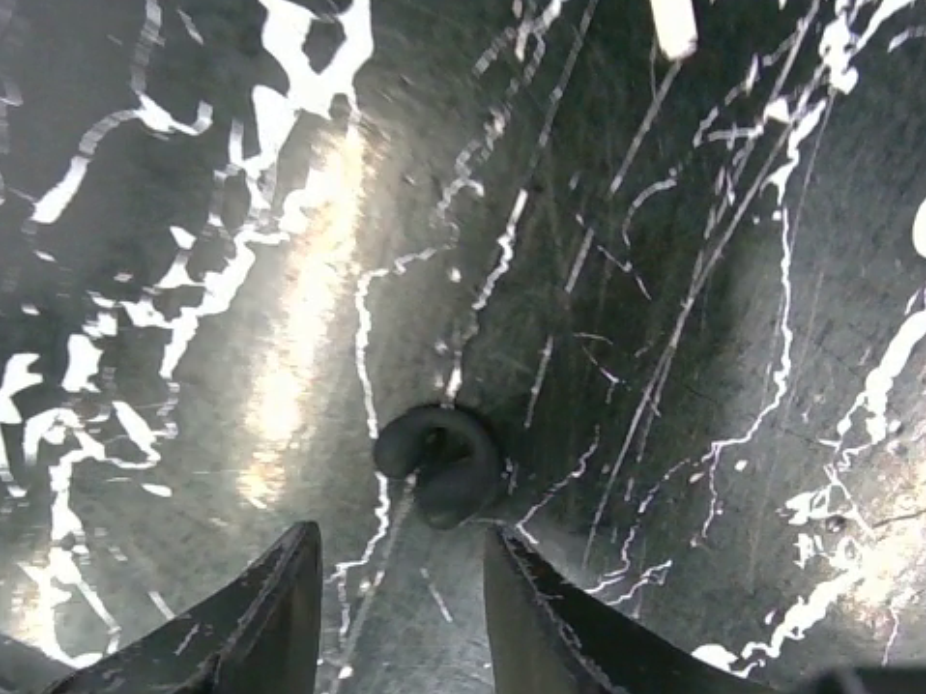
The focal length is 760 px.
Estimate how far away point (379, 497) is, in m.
0.174
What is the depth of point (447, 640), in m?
0.181
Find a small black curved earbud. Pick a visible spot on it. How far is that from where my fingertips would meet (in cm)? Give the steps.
Where the fingertips would meet: pixel (396, 542), depth ~ 14.9 cm
Small black curved earbud: pixel (443, 443), depth ~ 16.6 cm
Ahead = object depth - fingertip depth = 16.6 - 14.9 = 1.7 cm
Right of the fingertips ~ 1.0 cm
Down from the fingertips ~ -1.9 cm
Straight-line distance = sqrt(ahead**2 + right**2 + down**2) = sqrt(1.7**2 + 1.0**2 + (-1.9)**2) = 2.7 cm
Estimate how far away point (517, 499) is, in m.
0.166
